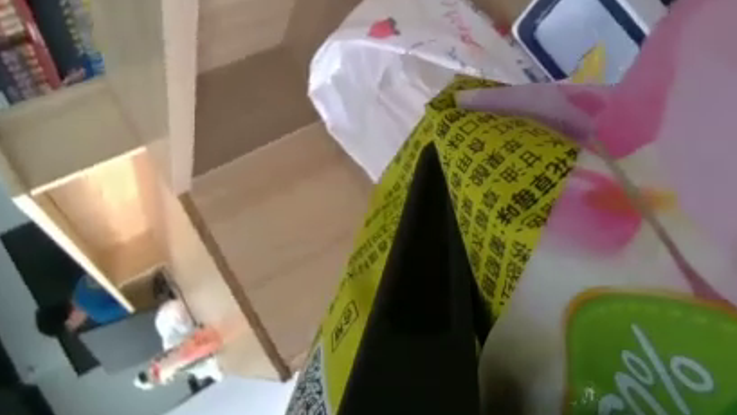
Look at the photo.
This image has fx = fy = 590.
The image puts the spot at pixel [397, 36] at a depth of 0.475 metres.
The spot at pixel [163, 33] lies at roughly 0.441 metres from the camera.
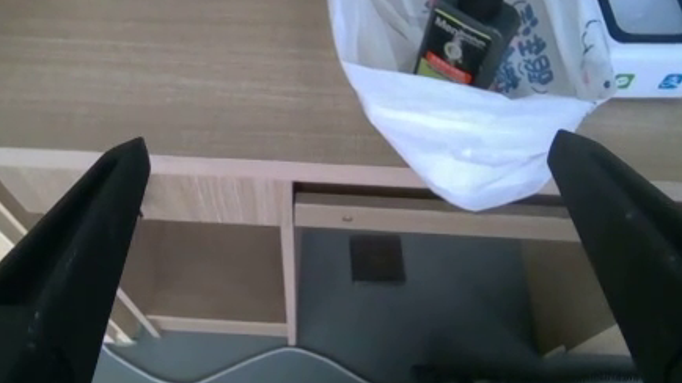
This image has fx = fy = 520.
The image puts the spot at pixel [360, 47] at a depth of 0.376 metres.
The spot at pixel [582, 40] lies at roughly 0.428 metres from the camera.
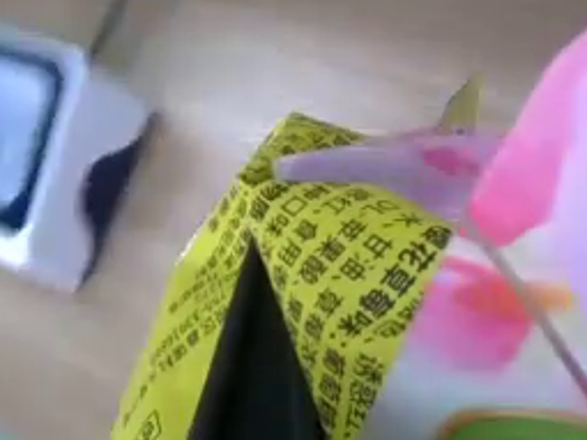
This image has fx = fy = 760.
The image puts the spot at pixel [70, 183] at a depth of 0.366 metres.
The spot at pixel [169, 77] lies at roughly 0.417 metres from the camera.
